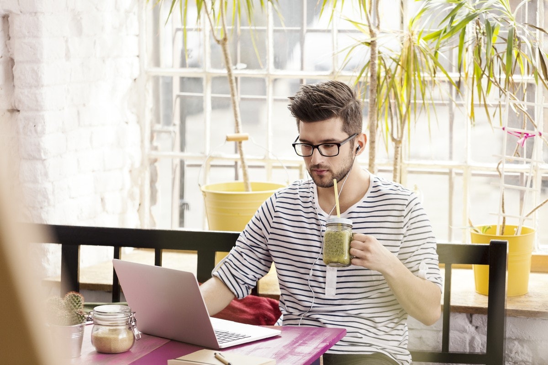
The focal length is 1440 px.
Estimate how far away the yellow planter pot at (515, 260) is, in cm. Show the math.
Endpoints: (508, 224), (508, 296)
True span ≈ 23.2 cm
Span in the image = 296 - 224 = 72 px
Distance = focal length · true span / span in the image = 1440 · 23.2 / 72 = 464.0 cm
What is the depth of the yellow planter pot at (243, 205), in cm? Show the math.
Endpoints: (200, 187), (283, 186)
True span ≈ 27.8 cm
Span in the image = √((283 - 200)² + (187 - 186)²) = 83 px
Distance = focal length · true span / span in the image = 1440 · 27.8 / 83 = 482.3 cm
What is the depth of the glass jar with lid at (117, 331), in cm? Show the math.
Endpoints: (90, 334), (140, 334)
True span ≈ 12.2 cm
Span in the image = 140 - 90 = 50 px
Distance = focal length · true span / span in the image = 1440 · 12.2 / 50 = 351.4 cm
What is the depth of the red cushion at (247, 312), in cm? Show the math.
Endpoints: (214, 317), (281, 312)
True span ≈ 20.6 cm
Span in the image = √((281 - 214)² + (317 - 312)²) = 67 px
Distance = focal length · true span / span in the image = 1440 · 20.6 / 67 = 442.7 cm
